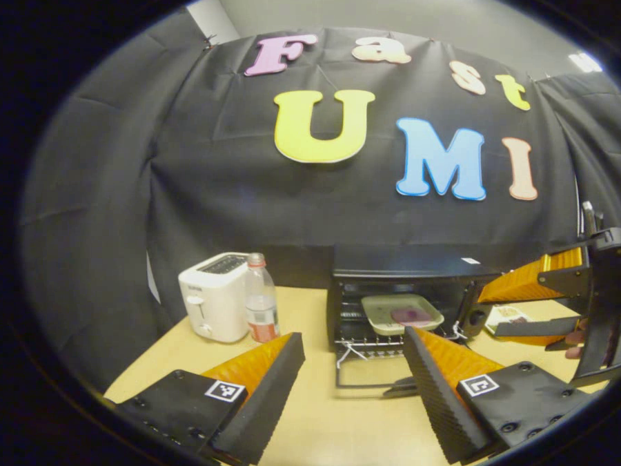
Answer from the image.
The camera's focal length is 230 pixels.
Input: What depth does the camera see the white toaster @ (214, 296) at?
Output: about 384 mm
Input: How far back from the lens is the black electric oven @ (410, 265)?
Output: about 394 mm
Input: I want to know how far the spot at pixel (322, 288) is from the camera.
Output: about 733 mm
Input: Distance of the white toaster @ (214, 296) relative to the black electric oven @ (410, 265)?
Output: about 390 mm
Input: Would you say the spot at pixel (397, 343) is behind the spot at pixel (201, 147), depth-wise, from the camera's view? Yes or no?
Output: no
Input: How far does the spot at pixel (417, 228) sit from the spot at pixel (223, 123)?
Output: about 833 mm
